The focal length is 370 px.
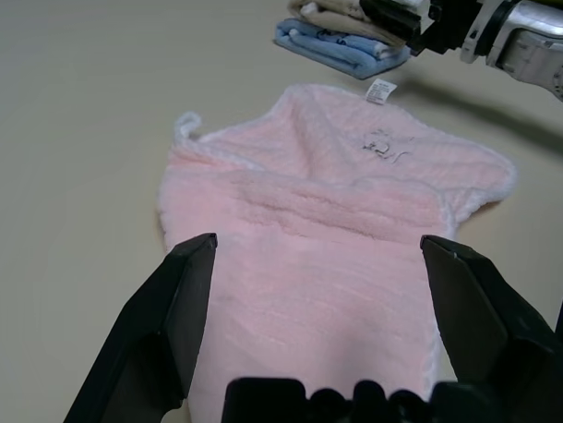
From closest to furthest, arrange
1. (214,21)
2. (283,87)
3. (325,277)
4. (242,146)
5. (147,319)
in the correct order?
1. (147,319)
2. (325,277)
3. (242,146)
4. (283,87)
5. (214,21)

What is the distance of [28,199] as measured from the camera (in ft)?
0.861

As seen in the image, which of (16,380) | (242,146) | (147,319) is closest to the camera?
(147,319)

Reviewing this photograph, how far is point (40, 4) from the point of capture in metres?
0.589

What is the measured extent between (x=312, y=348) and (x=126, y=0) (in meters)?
0.691

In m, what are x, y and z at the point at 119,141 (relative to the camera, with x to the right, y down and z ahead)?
(-0.144, -0.062, 0.321)

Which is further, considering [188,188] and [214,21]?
[214,21]

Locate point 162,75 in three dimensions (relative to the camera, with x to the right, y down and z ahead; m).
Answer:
(-0.139, -0.160, 0.422)

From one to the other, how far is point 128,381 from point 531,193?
335 mm

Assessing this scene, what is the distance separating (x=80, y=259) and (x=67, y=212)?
0.048 m

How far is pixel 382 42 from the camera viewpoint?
1.449 ft

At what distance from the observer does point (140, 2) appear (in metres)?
0.630

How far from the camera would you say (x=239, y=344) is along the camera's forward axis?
0.192 metres

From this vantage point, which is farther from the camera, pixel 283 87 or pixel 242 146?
pixel 283 87

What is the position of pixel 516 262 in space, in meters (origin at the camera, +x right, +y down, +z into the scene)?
(0.160, 0.035, 0.243)

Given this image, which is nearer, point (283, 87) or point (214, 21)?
point (283, 87)

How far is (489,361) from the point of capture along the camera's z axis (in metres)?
0.076

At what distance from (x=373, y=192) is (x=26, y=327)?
215 millimetres

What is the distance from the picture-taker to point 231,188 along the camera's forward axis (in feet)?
0.857

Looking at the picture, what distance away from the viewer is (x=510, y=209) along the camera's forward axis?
0.283 metres

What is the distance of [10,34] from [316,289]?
1.815 feet

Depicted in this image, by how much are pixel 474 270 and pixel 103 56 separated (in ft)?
1.635

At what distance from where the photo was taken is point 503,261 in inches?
9.57
